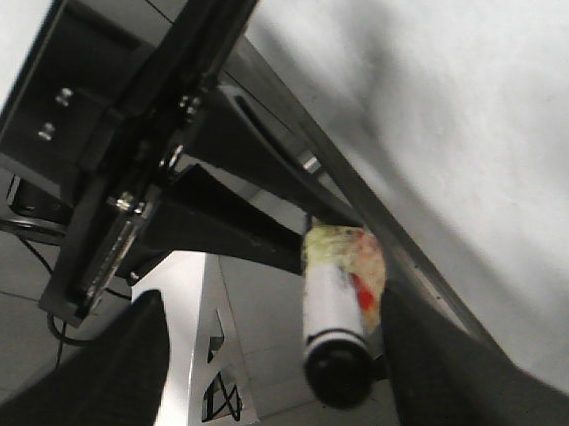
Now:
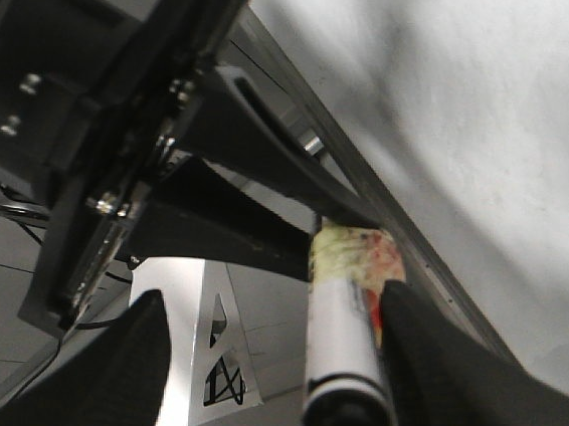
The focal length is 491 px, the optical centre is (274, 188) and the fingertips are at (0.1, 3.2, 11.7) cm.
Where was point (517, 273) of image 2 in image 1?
[496, 266]
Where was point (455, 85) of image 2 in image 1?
[433, 97]
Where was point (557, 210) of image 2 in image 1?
[527, 204]
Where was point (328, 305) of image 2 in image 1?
[320, 283]
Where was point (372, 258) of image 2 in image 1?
[356, 250]
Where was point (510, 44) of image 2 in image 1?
[476, 59]
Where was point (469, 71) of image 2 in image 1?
[444, 84]
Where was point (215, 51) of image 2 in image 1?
[217, 72]
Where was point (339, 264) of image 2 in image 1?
[328, 254]
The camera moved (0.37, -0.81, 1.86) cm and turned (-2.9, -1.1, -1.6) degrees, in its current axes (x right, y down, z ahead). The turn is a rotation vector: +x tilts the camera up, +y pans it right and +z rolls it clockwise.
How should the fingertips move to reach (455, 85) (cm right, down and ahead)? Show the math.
Match in image 1: (433, 97)
Lens distortion: small
With the camera's turn undone = (433, 97) rotated by (2.9, 1.1, 1.6) degrees = (448, 75)
Shift in y = 75 - 85 = -10 px
Pixels from centre = 75 - 188 = -113 px
Depth = (focal length * move down - pixels from centre * move ahead) / shift = (491 * (-0.81) - (-113) * 1.86) / (-10) = (-397.71 - (-210.18)) / (-10) = -187.53 / (-10) = 18.8 cm
Right of the camera = (x - centre x) * depth / focal length = (455 - 274) * 18.8 / 491 = 6.9 cm
Down from the camera = (y - centre y) * depth / focal length = (85 - 188) * 18.8 / 491 = -3.9 cm
Offset = (right, down, depth) - fingertips = (6.9, -3.9, 18.8) - (0.1, 3.2, 11.7) = (6.8, -7.1, 7.1) cm
Between the fingers? no
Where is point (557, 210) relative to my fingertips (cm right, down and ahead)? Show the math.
Match in image 1: (527, 204)
Lens distortion: small
With the camera's turn undone = (527, 204) rotated by (2.9, 1.1, 1.6) degrees = (539, 186)
Shift in y = 186 - 210 = -24 px
Pixels from centre = 186 - 188 = -2 px
Depth = (focal length * move down - pixels from centre * move ahead) / shift = (491 * (-0.81) - (-2) * 1.86) / (-24) = (-397.71 - (-3.72)) / (-24) = -393.99 / (-24) = 16.4 cm
Right of the camera ~ 9.3 cm
Down from the camera ~ 0.7 cm
Offset = (right, down, depth) - fingertips = (9.3, 0.7, 16.4) - (0.1, 3.2, 11.7) = (9.2, -2.5, 4.7) cm
Between the fingers? no
